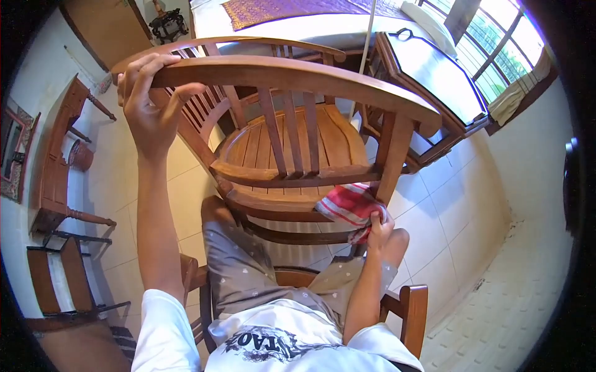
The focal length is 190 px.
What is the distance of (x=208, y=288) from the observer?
0.44 metres

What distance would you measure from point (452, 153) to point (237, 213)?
1.42m

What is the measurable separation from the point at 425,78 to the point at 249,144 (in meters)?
0.99

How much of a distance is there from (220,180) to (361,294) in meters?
0.45

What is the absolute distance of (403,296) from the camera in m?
0.32

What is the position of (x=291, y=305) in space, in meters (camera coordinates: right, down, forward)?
(0.015, 0.272, 0.379)

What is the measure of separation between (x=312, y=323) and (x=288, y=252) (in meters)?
0.58

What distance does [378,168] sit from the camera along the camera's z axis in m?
0.32

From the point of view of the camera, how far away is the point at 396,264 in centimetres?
43.0

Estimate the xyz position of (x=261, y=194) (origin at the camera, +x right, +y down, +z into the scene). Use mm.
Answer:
(-59, 18, 476)

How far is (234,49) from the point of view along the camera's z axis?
53.9cm

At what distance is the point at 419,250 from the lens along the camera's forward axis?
86.7 centimetres

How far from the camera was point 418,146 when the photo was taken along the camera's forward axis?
0.66 metres

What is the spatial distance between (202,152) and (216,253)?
25.6 centimetres

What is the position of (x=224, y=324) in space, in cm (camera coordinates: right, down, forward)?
(-14.6, 33.2, 35.4)

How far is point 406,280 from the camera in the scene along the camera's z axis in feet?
2.69

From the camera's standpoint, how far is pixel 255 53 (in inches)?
21.76

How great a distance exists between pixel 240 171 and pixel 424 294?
0.49 m
